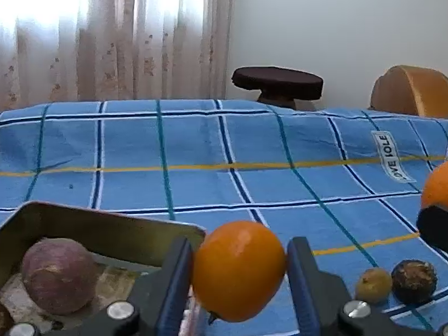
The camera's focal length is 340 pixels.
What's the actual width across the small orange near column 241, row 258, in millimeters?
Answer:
About 32 mm across.
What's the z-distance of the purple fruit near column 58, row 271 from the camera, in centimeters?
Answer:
Approximately 16.5 cm.
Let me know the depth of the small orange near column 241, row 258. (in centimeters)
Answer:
That's 11.2 cm.
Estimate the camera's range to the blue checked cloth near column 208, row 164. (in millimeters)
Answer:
The blue checked cloth near column 208, row 164 sits about 398 mm away.
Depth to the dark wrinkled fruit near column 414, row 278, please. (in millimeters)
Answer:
218 mm from the camera.
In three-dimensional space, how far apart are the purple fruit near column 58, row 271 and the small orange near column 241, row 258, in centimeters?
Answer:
Roughly 12.1 cm.
